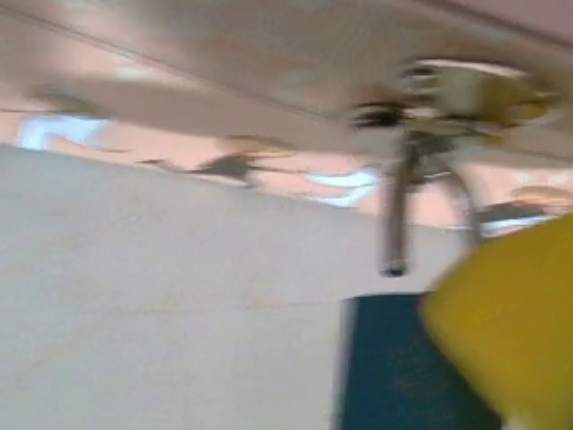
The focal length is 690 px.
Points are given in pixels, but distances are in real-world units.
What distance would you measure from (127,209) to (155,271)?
1.5 cm

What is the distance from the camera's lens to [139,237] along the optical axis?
152 mm

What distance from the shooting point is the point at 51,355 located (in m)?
0.14

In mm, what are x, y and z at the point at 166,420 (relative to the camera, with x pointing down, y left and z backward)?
(42, 24, -143)

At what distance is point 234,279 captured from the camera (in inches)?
6.04

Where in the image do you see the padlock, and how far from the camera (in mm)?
(413,401), 88 mm

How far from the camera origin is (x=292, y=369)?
5.95 inches

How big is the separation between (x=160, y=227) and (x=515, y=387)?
0.311 feet

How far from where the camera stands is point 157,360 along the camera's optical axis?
0.14 meters

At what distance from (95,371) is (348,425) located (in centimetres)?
7.0

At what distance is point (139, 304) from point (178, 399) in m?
0.02

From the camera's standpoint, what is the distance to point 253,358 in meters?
0.15

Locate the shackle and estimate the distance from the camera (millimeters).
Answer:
[394, 216], 102 millimeters

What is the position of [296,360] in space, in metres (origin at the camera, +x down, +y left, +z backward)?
(0.032, -0.002, -0.152)

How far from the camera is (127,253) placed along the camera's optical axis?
15.1cm

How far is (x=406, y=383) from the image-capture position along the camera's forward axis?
9.0 centimetres
